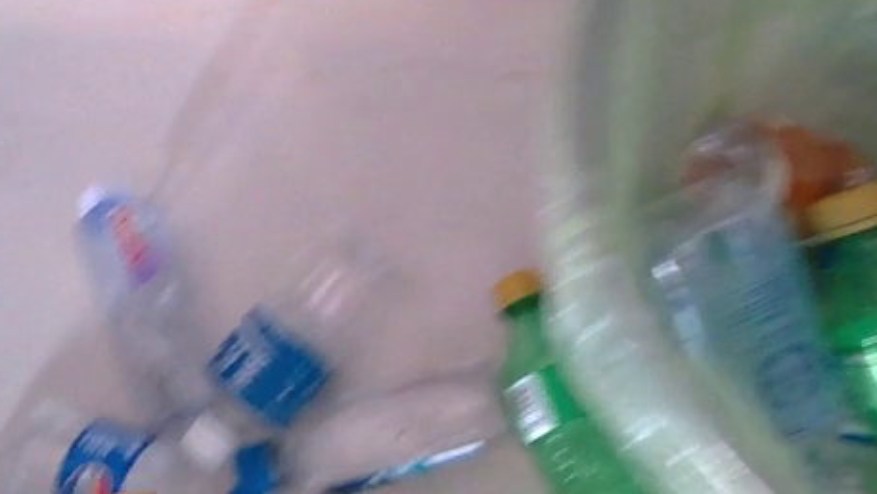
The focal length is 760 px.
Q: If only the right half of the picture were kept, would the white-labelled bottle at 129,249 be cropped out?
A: Yes.
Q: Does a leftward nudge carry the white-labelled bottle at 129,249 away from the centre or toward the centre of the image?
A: Away from the centre.
